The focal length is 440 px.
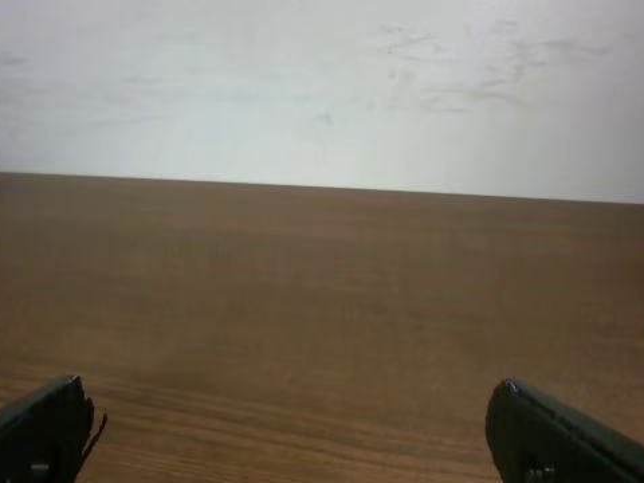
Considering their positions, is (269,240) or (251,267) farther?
(269,240)

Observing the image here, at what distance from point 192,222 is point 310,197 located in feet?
0.53

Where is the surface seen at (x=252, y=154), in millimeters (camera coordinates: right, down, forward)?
(-100, -123, 616)

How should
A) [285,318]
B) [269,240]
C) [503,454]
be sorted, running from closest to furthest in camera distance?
[503,454]
[285,318]
[269,240]

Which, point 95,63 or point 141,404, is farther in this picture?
point 95,63

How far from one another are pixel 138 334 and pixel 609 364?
0.37 m

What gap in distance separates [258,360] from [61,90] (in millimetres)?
521

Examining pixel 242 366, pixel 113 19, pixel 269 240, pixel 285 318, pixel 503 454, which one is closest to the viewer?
pixel 503 454

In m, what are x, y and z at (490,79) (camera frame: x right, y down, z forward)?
(0.201, -0.194, 0.538)

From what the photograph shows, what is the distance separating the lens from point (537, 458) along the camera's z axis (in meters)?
0.08

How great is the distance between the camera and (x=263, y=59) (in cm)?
54.8

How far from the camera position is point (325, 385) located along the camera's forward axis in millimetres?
312

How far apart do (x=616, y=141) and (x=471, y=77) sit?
0.20 m

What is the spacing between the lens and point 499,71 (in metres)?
0.53

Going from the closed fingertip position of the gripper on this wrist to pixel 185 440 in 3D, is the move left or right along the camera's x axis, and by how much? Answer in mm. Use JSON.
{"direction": "left", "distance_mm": 78}

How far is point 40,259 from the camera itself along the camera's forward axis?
0.45 m

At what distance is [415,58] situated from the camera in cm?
53.2

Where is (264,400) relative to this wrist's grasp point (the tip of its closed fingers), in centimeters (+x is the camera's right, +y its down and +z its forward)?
(-3.2, 7.5, 20.3)

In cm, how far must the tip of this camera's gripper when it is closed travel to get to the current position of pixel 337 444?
20.1

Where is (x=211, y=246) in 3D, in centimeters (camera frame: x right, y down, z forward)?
(-12.4, 0.5, 47.7)

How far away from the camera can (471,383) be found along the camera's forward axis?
320mm

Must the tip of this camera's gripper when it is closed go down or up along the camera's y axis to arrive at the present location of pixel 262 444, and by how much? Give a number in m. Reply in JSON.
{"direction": "down", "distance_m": 0.093}

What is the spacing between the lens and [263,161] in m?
0.62

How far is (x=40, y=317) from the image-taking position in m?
0.36

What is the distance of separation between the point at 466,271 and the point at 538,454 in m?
0.38

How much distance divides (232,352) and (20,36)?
0.55m

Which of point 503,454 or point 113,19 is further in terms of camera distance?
point 113,19
